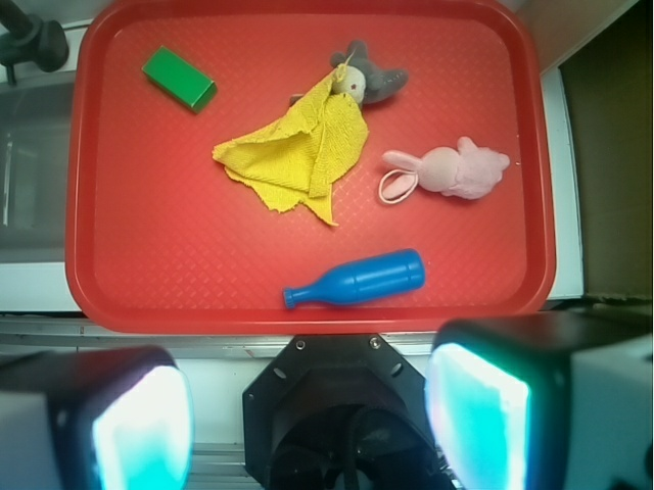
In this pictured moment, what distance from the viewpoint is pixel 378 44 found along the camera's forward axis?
294 millimetres

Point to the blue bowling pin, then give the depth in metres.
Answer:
(358, 279), 0.255 metres

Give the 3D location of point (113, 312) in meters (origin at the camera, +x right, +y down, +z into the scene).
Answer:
(-0.162, 0.052, 0.271)

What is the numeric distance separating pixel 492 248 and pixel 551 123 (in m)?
0.137

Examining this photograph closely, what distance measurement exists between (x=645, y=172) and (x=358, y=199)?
0.226 meters

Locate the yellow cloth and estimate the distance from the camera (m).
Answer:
(296, 153), 0.266 m

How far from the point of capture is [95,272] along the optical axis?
27.7 centimetres

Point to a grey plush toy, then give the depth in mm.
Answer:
(373, 74), 254 mm

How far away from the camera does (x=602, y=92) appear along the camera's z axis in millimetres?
263

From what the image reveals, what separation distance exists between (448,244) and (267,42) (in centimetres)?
23.8

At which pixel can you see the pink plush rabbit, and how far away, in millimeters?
[450, 169], 259 millimeters

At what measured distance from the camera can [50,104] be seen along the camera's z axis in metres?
0.291

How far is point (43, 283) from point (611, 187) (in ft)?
1.645

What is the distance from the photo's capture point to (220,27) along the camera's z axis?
29.2 centimetres

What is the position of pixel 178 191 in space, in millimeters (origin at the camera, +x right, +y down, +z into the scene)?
(-112, -50, 282)

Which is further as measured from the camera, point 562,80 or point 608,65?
point 562,80

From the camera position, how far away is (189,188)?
0.283 metres

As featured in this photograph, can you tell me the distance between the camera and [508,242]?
28.6 cm

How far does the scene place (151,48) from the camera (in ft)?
0.951
